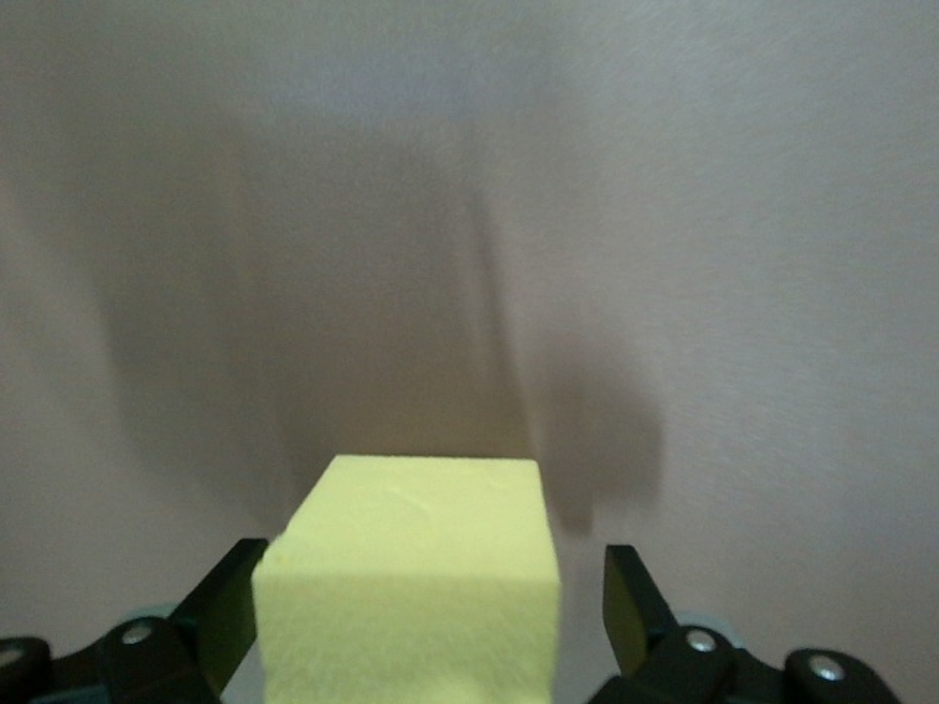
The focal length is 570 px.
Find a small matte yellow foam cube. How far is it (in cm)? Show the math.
Pixel: (408, 585)
Opposite edges: (254, 580), (558, 580)
Span in pixels = 558 - 254 = 304 px
Real span ≈ 5.6 cm
Depth = focal length * real span / span in pixels = 570 * 5.6 / 304 = 10.5 cm
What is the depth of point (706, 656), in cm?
9.3
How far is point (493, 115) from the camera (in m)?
0.151
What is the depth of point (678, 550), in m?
0.165
